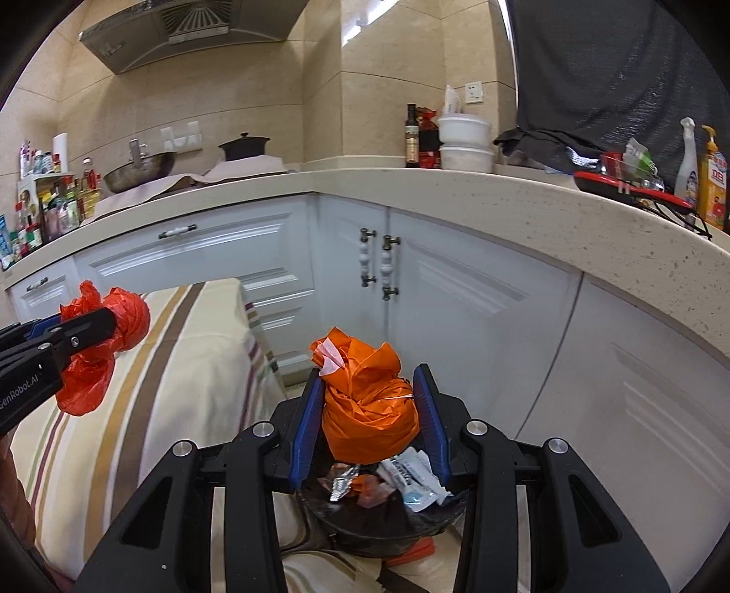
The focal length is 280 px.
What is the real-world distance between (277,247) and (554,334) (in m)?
0.747

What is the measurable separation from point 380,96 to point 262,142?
452 mm

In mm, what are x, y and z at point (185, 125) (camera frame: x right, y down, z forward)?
(-773, -765, 801)

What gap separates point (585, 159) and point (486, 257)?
1.984 feet

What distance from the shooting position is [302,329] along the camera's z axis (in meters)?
0.956

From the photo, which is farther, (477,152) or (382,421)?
(477,152)

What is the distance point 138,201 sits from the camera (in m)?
0.554

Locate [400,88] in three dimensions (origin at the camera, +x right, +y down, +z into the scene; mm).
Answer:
(113, -781, 773)

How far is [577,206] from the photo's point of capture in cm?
15.5

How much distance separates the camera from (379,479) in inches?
15.07

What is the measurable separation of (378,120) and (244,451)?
3.294 feet

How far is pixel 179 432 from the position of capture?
0.589 ft

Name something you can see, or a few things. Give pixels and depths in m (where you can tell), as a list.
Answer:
- bin (379, 525): 0.283 m
- orange plastic bag (367, 402): 0.099 m
- white cupboard doors (456, 319): 0.372 m
- red bag (107, 347)

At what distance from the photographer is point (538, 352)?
0.257m

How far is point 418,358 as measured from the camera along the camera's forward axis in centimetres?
48.7

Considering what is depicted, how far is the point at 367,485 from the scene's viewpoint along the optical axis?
1.226 ft

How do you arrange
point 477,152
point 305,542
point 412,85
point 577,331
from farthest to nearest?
1. point 412,85
2. point 477,152
3. point 305,542
4. point 577,331

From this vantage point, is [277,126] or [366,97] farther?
[277,126]
